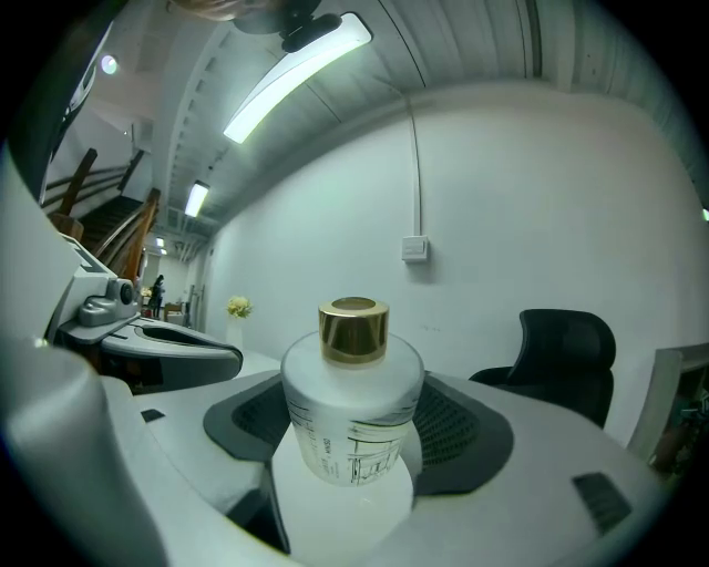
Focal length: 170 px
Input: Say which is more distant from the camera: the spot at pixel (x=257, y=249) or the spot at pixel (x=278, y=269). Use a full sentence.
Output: Checking the spot at pixel (x=257, y=249) against the spot at pixel (x=278, y=269), the farther from the camera turns out to be the spot at pixel (x=257, y=249).
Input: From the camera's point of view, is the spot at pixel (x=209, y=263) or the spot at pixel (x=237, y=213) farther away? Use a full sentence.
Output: Of the spot at pixel (x=237, y=213) and the spot at pixel (x=209, y=263), the more remote from the camera is the spot at pixel (x=209, y=263).
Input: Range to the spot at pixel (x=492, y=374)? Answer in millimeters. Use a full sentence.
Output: Measured from the camera, the spot at pixel (x=492, y=374) is 292 millimeters away.
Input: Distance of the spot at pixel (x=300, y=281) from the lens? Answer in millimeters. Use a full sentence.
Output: In this image, the depth of the spot at pixel (x=300, y=281) is roughly 915 millimeters.
